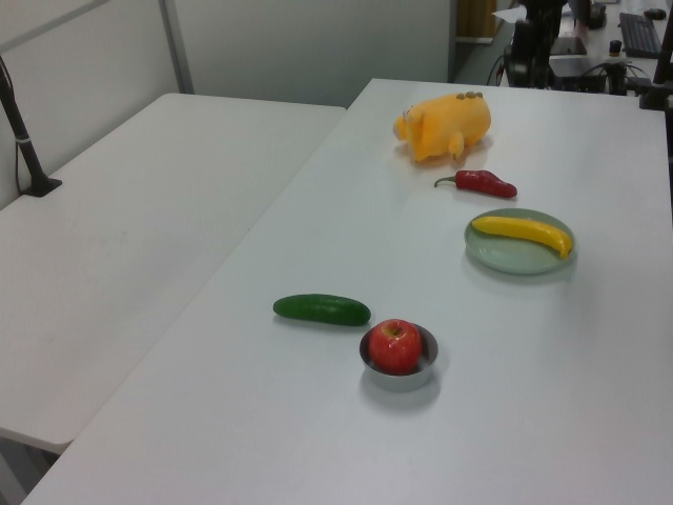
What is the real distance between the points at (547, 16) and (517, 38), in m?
0.076
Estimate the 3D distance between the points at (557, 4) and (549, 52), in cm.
11.4
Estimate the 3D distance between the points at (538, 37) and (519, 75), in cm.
6.0
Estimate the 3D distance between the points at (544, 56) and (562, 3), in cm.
11.9
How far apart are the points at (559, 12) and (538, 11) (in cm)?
10.0
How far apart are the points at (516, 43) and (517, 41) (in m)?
0.003
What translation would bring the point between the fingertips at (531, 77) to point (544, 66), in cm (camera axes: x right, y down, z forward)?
2.8, -2.4, 2.4
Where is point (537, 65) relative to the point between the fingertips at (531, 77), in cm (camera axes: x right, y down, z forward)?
1.9, -2.7, 2.9
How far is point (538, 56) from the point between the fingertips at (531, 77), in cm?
4.9
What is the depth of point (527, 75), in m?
0.987
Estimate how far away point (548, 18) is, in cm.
98.2
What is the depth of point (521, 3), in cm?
95.7
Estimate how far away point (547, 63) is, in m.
1.054
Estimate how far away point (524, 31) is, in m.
0.936
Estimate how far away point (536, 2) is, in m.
0.937
